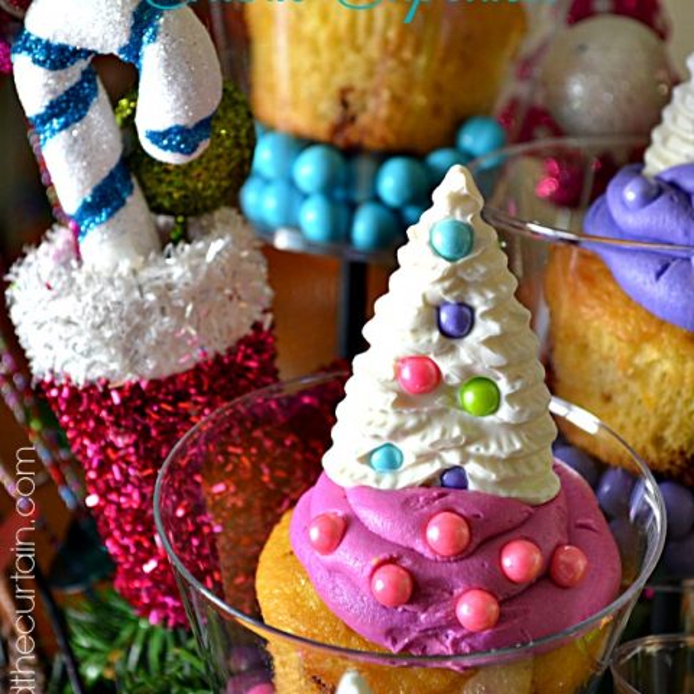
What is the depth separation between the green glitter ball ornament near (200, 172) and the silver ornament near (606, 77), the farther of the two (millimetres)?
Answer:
The depth gap between the green glitter ball ornament near (200, 172) and the farther silver ornament near (606, 77) is 89 millimeters.
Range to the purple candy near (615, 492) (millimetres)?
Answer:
The purple candy near (615, 492) is at a depth of 386 millimeters.
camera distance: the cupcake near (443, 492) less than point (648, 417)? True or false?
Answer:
True
